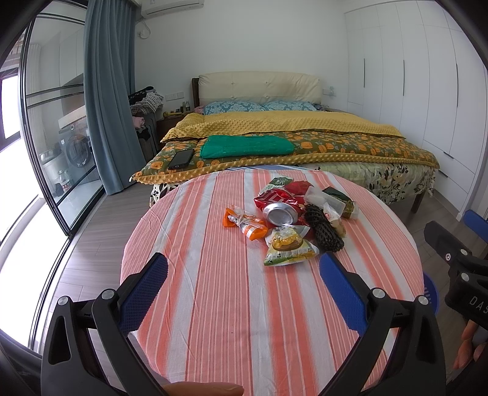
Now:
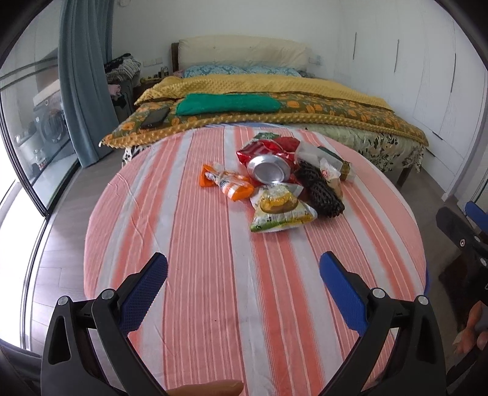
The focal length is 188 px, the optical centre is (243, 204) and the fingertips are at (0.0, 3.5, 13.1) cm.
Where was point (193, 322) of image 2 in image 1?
[214, 333]
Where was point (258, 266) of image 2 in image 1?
[268, 292]
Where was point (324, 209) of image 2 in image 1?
[325, 246]
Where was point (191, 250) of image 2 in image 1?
[216, 279]
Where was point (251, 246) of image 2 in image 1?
[264, 276]
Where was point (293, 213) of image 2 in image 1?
[298, 250]
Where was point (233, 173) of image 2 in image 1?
[251, 216]
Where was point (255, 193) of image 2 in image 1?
[268, 233]
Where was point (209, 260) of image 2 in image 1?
[230, 287]
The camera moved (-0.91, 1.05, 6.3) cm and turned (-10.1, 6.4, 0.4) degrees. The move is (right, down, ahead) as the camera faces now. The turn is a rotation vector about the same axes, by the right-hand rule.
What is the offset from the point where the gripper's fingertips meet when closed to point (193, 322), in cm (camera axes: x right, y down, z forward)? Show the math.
Match in image 1: (214, 333)
Lens distortion: too large to triangulate
Estimated depth ≈ 16.9 cm
Right of the camera ≈ -5.4 cm
Down from the camera ≈ 12.8 cm
Offset = (right, down, depth) - fingertips = (-5.4, 12.8, 16.9) - (0.0, 3.5, 13.1) = (-5.4, 9.3, 3.8) cm
Would closing now pinch that exact spot? no
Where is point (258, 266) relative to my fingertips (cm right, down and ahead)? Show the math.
Match in image 1: (268, 292)
Lens distortion: too large to triangulate
Estimated depth ≈ 22.3 cm
Right of the camera ≈ 1.9 cm
Down from the camera ≈ 7.7 cm
Offset = (right, down, depth) - fingertips = (1.9, 7.7, 22.3) - (0.0, 3.5, 13.1) = (1.9, 4.2, 9.2) cm
Would closing now pinch that exact spot? no
